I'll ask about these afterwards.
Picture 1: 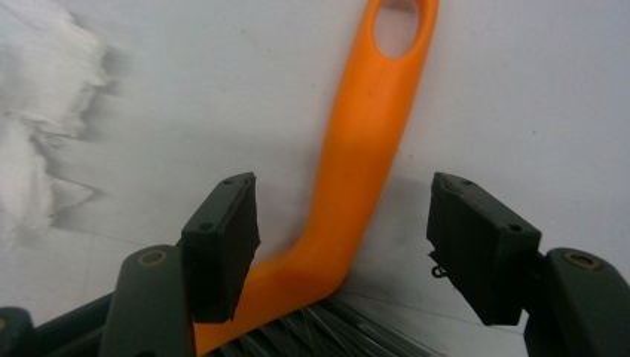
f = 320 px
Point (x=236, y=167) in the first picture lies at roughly 119 mm from the camera.
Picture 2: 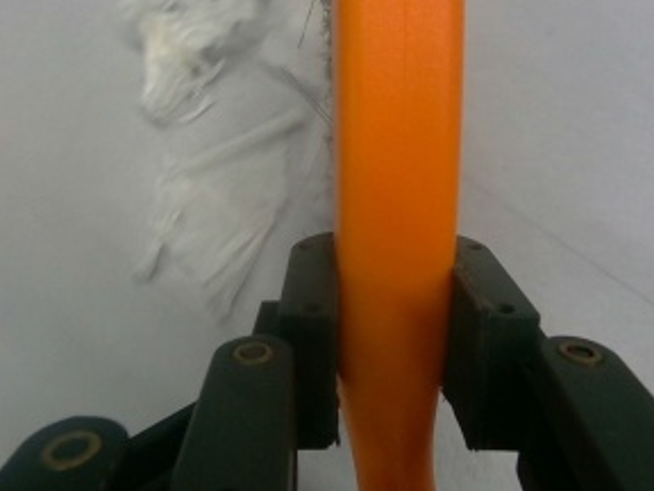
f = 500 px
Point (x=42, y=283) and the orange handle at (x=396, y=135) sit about 149 mm from each other.
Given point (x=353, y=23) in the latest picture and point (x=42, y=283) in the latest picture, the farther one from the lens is point (x=42, y=283) in the latest picture.
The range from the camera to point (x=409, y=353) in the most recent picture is 90 mm.
